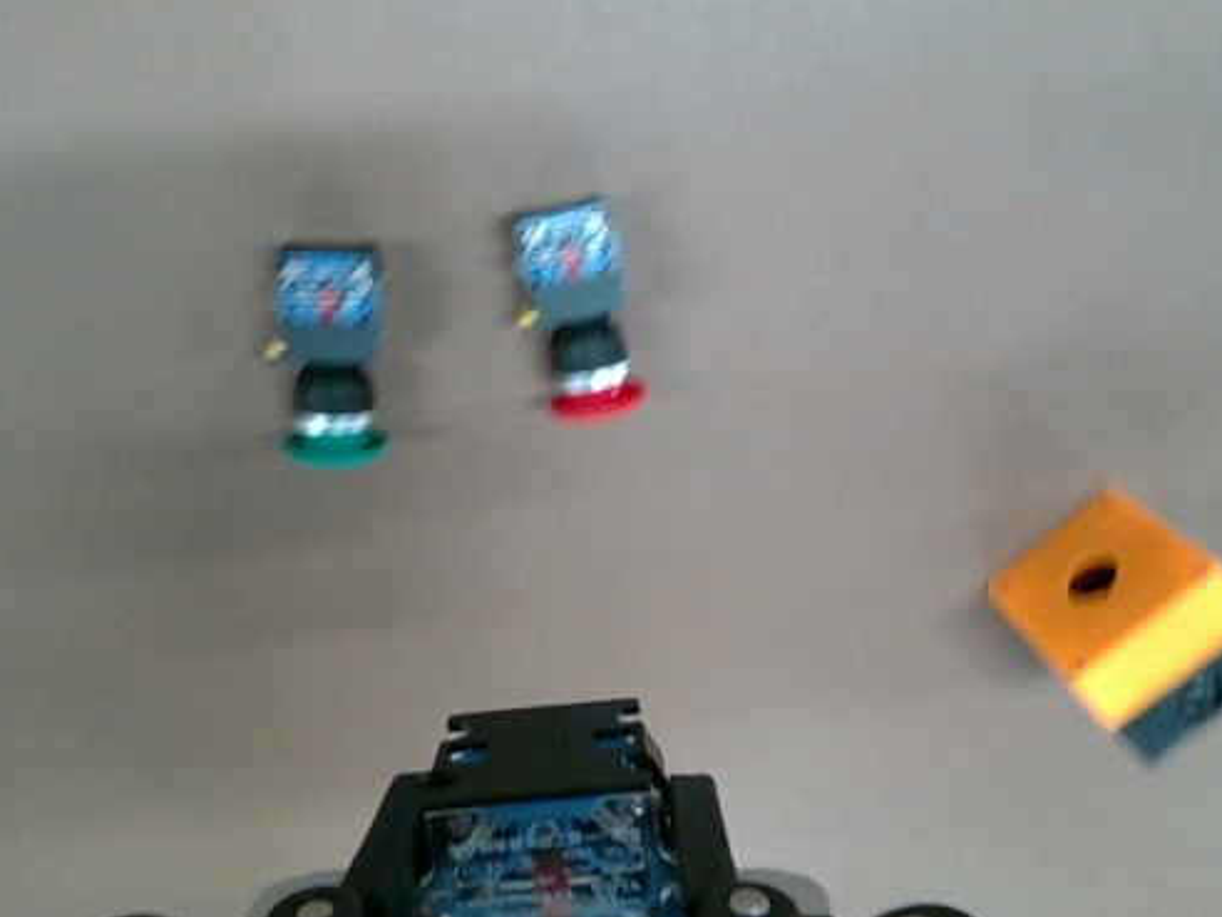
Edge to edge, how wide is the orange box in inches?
2.9
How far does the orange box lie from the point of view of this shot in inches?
14.9
